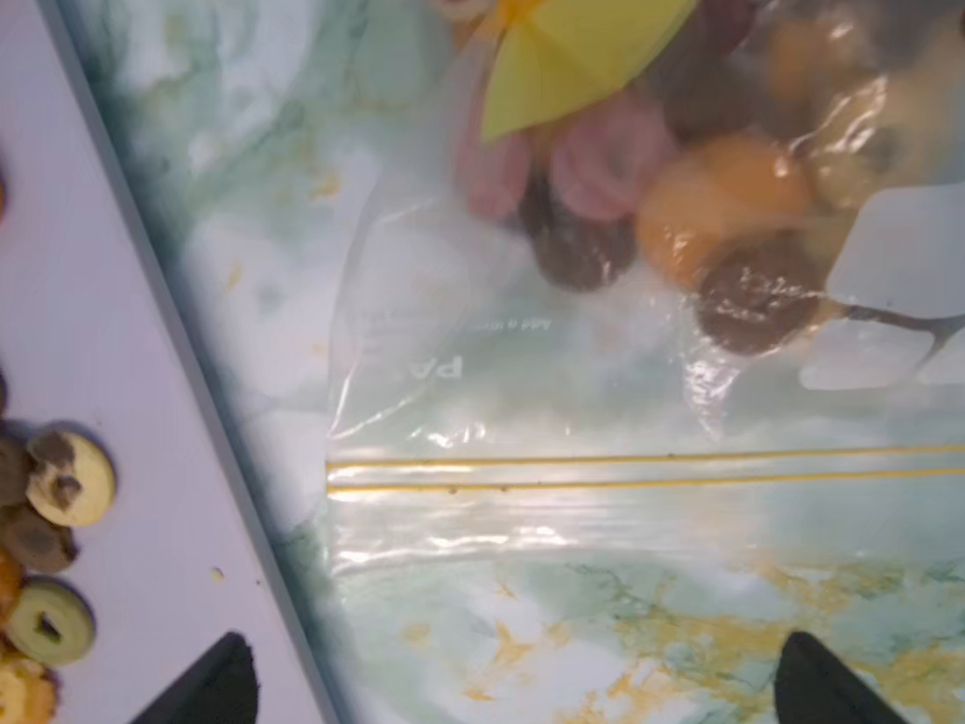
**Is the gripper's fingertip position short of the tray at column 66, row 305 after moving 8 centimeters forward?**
Yes

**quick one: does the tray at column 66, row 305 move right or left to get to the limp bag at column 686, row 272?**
right

